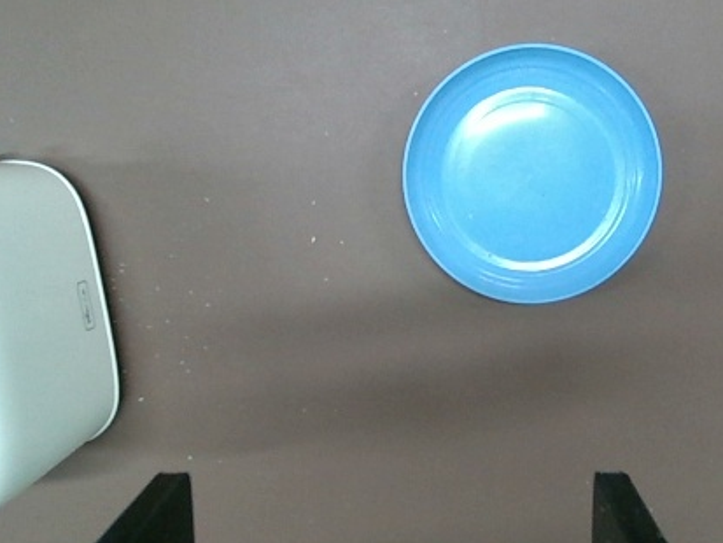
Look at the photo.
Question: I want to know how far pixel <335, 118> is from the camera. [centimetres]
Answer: Approx. 53.6 cm.

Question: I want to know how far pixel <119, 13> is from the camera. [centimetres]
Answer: Approx. 54.0 cm.

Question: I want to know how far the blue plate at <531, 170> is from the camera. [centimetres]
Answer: Approx. 51.9 cm.

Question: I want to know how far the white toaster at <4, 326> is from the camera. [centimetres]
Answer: Approx. 44.7 cm.

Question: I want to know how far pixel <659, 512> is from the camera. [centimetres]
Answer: Approx. 56.3 cm.

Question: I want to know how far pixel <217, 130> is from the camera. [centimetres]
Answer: Approx. 54.8 cm.

